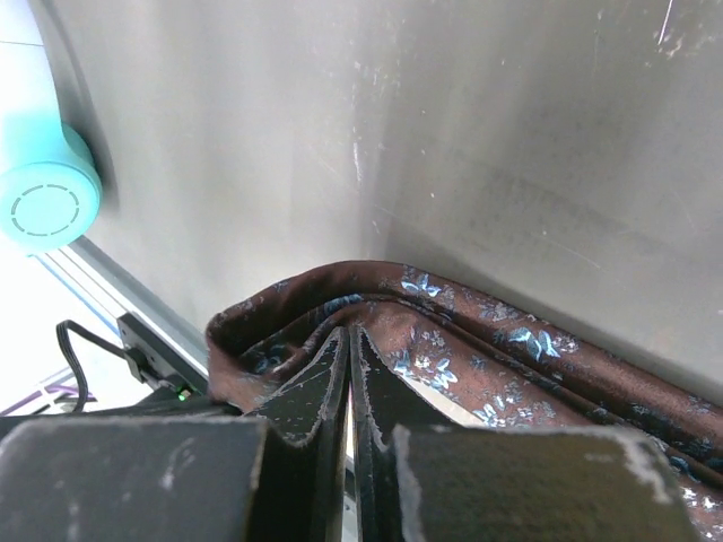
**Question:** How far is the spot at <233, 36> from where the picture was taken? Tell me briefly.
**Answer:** The z-distance from the camera to the spot at <233, 36> is 15.6 centimetres.

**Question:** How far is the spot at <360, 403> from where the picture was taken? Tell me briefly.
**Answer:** The z-distance from the camera to the spot at <360, 403> is 8.4 centimetres.

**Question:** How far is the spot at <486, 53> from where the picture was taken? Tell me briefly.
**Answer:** The z-distance from the camera to the spot at <486, 53> is 10.8 centimetres.

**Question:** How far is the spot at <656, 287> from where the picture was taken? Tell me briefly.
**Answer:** The z-distance from the camera to the spot at <656, 287> is 10.8 centimetres.

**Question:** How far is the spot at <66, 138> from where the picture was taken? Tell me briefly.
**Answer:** The z-distance from the camera to the spot at <66, 138> is 24.3 centimetres.

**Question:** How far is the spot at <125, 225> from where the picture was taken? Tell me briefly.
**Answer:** The z-distance from the camera to the spot at <125, 225> is 28.8 centimetres.

